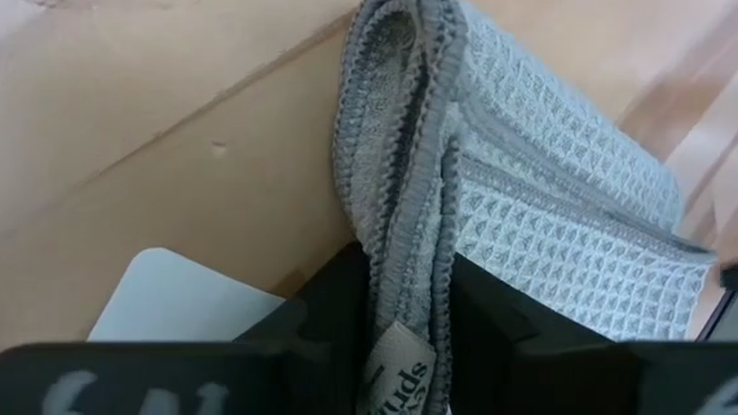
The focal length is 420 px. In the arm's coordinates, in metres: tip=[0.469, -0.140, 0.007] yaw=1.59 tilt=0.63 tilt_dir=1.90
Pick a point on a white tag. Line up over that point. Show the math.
White tag: at (397, 375)
Where the gripper would land: (379, 255)
Error right in the picture ~ -0.019 m, ignoring height (the point only appears right of the landing spot because of the viewpoint)
Error up in the picture ~ -0.012 m
Picture right, in the arm's axes = (cos(yaw), sin(yaw)) = (cos(1.59), sin(1.59)) = (-0.019, 1.000)
Picture up, in the arm's axes = (-sin(yaw), cos(yaw)) = (-1.000, -0.019)
Move = error right * picture right + error up * picture up = -0.019 * (-0.019, 1.000) + (-0.012) * (-1.000, -0.019) = (0.012, -0.019) m
Target = tip + move = (0.469, -0.140) + (0.012, -0.019) = (0.481, -0.159) m
Distance to move = sqrt(0.012**2 + (-0.019)**2) = 0.022 m
Lined up before the move (within 0.02 m)? 0.022 >= 0.02, so no
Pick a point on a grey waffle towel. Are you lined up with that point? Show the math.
Grey waffle towel: at (490, 171)
Where the gripper would land: (379, 255)
Error right in the picture ~ 0.026 m
Error up in the picture ~ 0.022 m
Picture right, in the arm's axes = (cos(yaw), sin(yaw)) = (cos(1.59), sin(1.59)) = (-0.019, 1.000)
Picture up, in the arm's axes = (-sin(yaw), cos(yaw)) = (-1.000, -0.019)
Move = error right * picture right + error up * picture up = 0.026 * (-0.019, 1.000) + 0.022 * (-1.000, -0.019) = (-0.022, 0.026) m
Target = tip + move = (0.469, -0.140) + (-0.022, 0.026) = (0.447, -0.114) m
Distance to move = sqrt((-0.022)**2 + 0.026**2) = 0.034 m
Lined up (within 0.02 m)? 0.034 >= 0.02, so no
